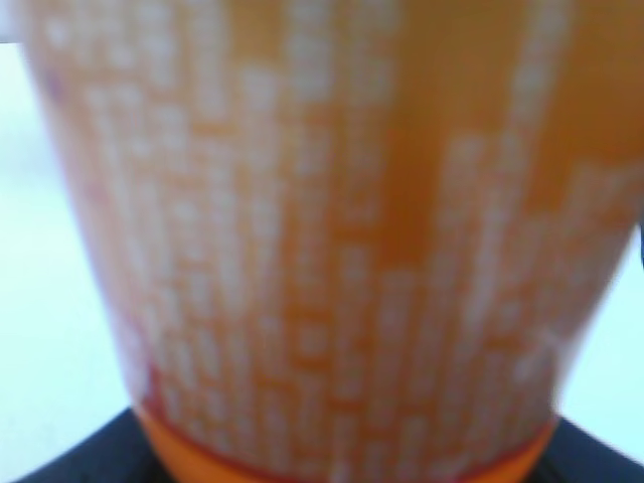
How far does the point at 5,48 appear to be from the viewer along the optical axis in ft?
1.53

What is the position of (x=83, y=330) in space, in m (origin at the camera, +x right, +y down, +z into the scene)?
(-0.098, 0.043, 0.205)

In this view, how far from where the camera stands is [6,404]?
18.1 cm

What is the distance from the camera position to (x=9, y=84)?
406mm

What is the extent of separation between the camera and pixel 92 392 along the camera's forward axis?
0.597 feet

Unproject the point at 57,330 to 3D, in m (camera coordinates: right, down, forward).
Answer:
(-0.109, 0.044, 0.207)

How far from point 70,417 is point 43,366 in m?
0.03

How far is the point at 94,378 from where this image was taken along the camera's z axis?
7.34 inches

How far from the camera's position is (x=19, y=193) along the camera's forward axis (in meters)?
0.28

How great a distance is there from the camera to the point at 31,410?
0.18 metres

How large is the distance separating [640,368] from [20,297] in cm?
25.4

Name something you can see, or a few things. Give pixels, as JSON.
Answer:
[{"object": "orange label", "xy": [332, 232]}]

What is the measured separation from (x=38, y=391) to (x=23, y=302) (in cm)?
5.3

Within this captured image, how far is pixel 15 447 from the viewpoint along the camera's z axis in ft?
0.55

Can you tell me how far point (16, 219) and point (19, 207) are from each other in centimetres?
1.1
